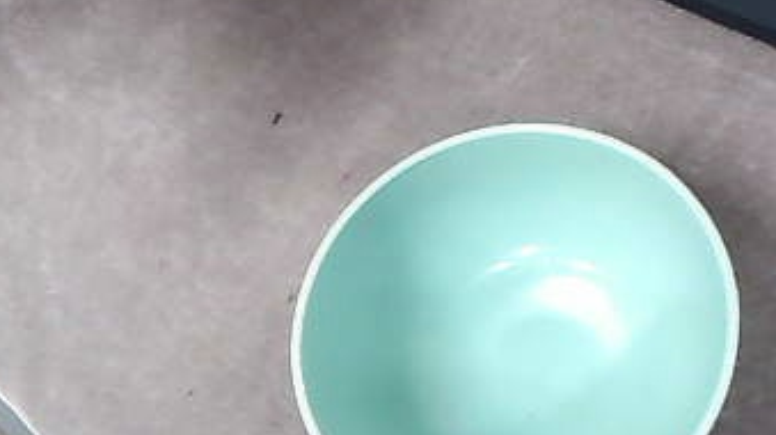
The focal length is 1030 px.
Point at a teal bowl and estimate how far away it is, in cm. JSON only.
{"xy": [518, 319], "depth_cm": 32.9}
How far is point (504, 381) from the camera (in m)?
0.325
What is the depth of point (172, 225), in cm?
40.4
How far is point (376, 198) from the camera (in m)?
0.310
